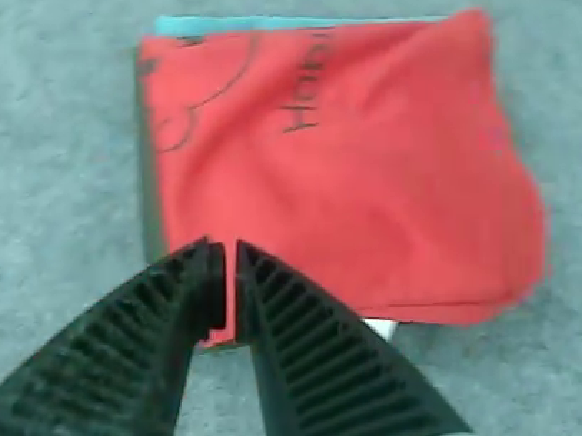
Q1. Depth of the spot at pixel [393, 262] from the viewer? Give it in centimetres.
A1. 28.7 centimetres

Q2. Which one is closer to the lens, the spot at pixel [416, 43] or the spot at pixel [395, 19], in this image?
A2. the spot at pixel [416, 43]

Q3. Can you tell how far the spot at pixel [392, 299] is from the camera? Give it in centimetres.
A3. 28.5 centimetres

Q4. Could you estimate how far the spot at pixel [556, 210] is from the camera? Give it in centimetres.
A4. 36.4 centimetres

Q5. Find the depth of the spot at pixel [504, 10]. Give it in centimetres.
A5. 37.1 centimetres

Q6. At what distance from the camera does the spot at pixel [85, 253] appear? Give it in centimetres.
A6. 31.6 centimetres

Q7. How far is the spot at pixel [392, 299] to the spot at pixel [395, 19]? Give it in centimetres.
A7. 16.4 centimetres

